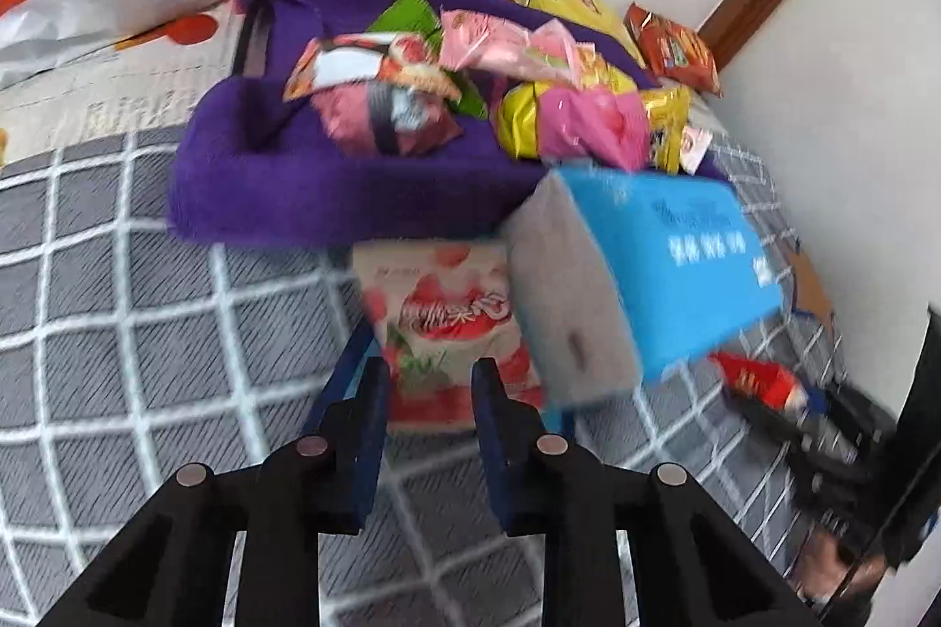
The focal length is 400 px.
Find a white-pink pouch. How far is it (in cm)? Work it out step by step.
Location: (437, 330)
Endpoints: (424, 241), (470, 421)
Span in pixels = sqrt((470 - 424)^2 + (421 - 241)^2) = 186 px
Actual span: about 7.4 cm
Depth = focal length * actual span / span in pixels = 400 * 7.4 / 186 = 15.9 cm
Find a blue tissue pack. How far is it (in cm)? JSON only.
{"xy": [665, 265], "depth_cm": 13.3}
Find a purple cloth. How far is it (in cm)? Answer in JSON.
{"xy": [281, 167], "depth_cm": 12.8}
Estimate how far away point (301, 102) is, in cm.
18.9
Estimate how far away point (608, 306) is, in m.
0.125
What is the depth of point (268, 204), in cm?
13.3
